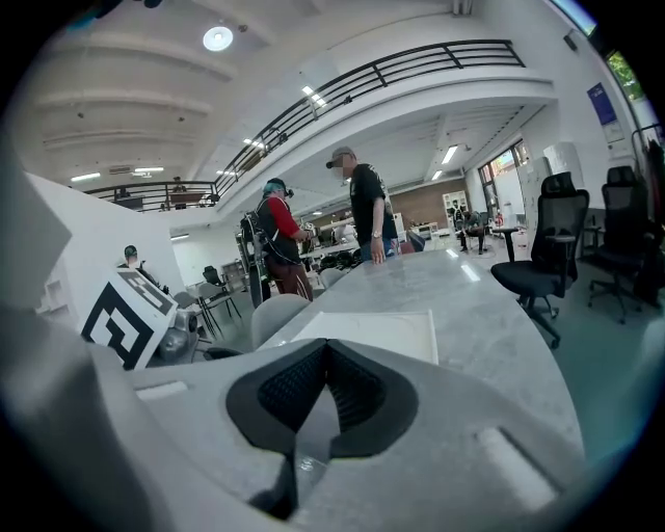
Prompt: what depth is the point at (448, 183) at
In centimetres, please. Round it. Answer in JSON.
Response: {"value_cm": 424}

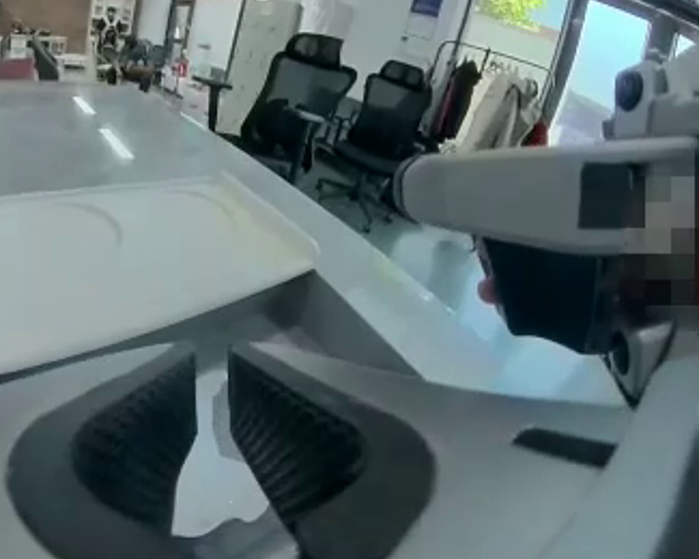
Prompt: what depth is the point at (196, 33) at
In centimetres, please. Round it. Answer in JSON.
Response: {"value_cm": 348}

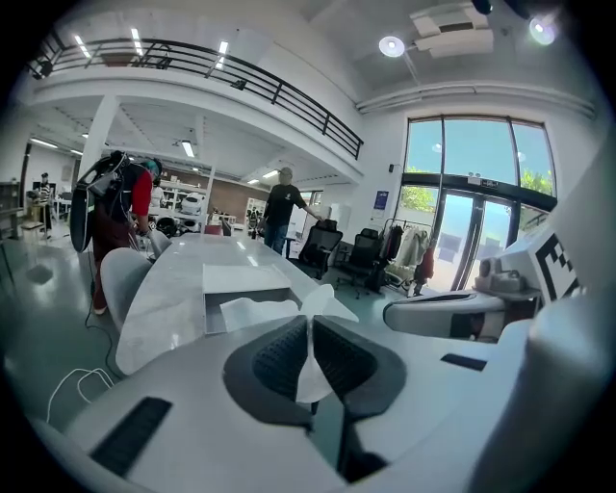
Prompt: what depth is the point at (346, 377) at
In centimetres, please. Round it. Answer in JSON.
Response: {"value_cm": 7}

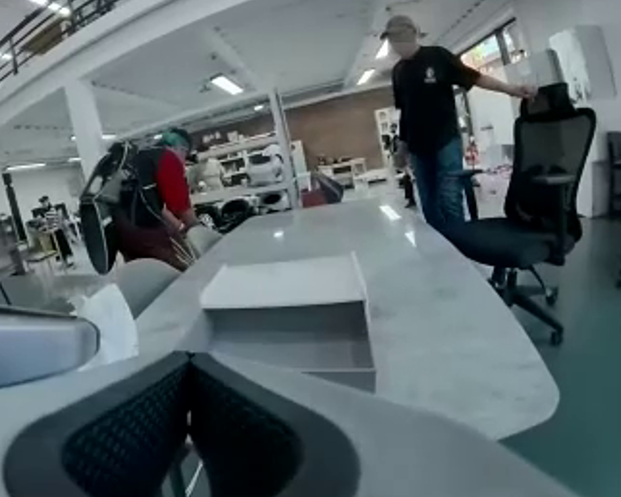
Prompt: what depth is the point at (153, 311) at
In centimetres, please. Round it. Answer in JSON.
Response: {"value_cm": 56}

